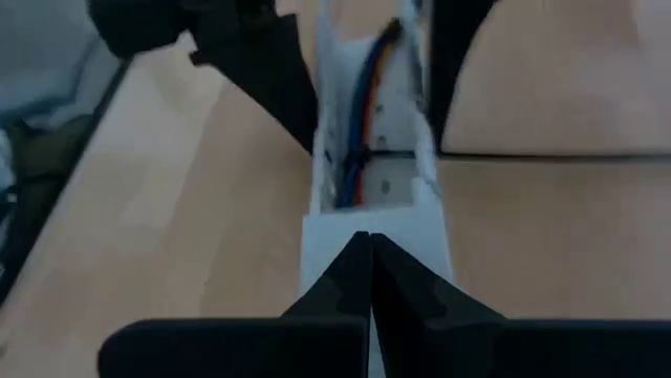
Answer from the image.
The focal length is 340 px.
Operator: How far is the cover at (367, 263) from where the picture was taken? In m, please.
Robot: 0.08
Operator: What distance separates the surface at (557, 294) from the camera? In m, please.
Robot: 0.14
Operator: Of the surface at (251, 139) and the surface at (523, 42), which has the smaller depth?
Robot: surface at (523, 42)
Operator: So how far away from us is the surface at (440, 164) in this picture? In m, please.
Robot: 0.18
